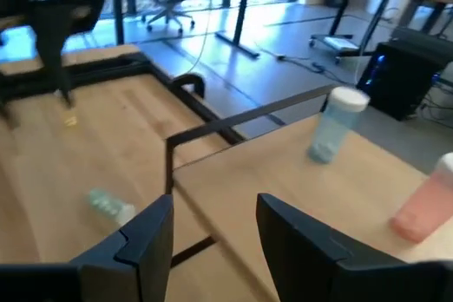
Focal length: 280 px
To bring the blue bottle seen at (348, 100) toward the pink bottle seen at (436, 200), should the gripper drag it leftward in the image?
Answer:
no
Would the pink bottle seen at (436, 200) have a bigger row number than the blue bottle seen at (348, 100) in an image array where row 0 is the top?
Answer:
yes
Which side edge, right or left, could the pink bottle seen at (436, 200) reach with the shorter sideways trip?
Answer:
right
